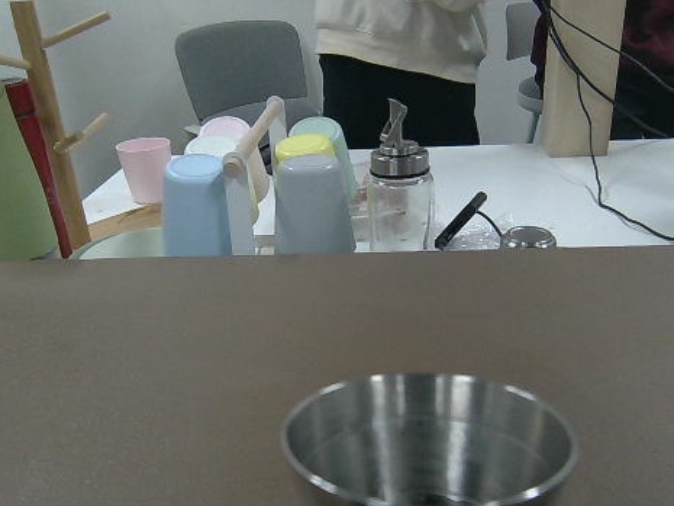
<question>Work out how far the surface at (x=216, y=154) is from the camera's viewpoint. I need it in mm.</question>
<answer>630 millimetres</answer>
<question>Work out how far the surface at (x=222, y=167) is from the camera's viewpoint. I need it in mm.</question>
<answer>591 millimetres</answer>
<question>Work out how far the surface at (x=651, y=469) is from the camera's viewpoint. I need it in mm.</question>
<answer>304 millimetres</answer>
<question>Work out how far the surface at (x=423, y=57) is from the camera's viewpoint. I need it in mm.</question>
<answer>1344 millimetres</answer>
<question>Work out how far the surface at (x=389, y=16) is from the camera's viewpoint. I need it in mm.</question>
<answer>1313 millimetres</answer>
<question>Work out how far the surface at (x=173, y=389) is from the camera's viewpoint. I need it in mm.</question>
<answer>388 millimetres</answer>
